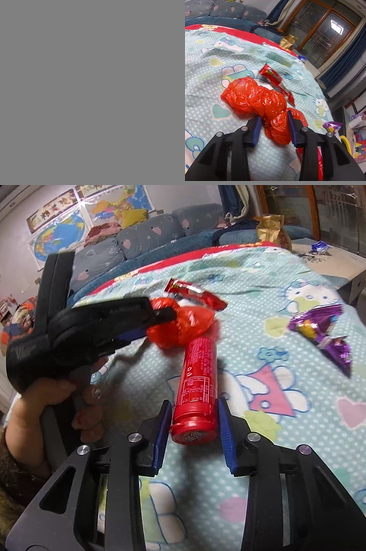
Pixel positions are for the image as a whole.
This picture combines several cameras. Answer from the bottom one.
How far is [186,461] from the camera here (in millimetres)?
117

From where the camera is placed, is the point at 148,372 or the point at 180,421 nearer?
the point at 180,421

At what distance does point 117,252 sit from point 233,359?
8.480ft

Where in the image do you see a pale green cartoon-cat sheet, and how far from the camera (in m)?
(318, 438), 0.089 m

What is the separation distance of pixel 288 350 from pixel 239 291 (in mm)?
142

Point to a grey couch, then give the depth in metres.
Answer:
[147, 244], 1.986 metres

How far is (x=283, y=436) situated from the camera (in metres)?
0.10

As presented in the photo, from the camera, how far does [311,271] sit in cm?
21.7

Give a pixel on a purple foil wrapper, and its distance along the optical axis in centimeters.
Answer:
[324, 329], 11.9 centimeters

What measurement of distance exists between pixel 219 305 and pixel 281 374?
0.467 ft

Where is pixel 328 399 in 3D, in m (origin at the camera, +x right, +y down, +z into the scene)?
(0.117, 0.026, 0.102)

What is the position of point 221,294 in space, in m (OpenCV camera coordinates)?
(0.060, -0.116, 0.253)

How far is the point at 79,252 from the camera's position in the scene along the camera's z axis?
1.78 meters

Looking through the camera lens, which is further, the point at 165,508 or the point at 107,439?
the point at 107,439

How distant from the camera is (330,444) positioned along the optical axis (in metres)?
0.08

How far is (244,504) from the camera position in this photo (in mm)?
82

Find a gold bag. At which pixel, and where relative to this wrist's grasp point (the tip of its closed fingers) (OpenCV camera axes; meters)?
(271, 230), offset (0.451, -0.768, 0.486)

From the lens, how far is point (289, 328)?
16.0 centimetres

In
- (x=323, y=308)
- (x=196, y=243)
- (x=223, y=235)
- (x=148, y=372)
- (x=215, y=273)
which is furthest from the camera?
(x=196, y=243)

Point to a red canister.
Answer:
[197,379]

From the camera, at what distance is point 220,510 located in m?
0.09
